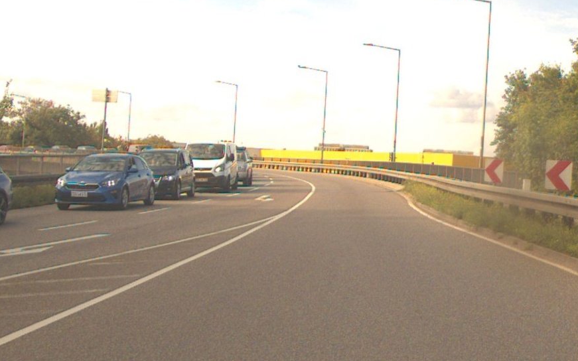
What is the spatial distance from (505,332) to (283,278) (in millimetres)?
4557

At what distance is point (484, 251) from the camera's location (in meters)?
16.9

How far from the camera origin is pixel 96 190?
2860 centimetres

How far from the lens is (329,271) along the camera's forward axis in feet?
45.7

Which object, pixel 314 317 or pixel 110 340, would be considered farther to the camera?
pixel 314 317

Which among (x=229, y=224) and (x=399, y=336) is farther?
(x=229, y=224)

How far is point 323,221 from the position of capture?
24814 mm

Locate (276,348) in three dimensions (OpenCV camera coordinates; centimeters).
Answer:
(-9, 125, 849)

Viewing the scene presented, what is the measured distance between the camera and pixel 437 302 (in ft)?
35.9

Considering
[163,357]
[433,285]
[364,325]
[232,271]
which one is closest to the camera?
[163,357]

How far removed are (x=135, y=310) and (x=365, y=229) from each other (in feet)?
38.8

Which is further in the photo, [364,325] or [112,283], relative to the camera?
[112,283]

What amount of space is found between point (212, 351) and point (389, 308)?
278cm

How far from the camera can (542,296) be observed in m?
11.5

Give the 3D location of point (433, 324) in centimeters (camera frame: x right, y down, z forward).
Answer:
(130, 124, 959)

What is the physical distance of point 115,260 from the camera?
604 inches

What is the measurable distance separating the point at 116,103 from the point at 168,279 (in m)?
27.1

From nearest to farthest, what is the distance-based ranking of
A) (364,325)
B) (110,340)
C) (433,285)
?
(110,340) < (364,325) < (433,285)

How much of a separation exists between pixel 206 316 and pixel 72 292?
7.76ft

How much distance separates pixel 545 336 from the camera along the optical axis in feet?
29.4

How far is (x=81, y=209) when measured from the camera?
94.6ft

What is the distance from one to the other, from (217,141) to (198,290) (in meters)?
32.3

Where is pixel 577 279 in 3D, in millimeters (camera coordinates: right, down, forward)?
(3616, 1188, 13223)
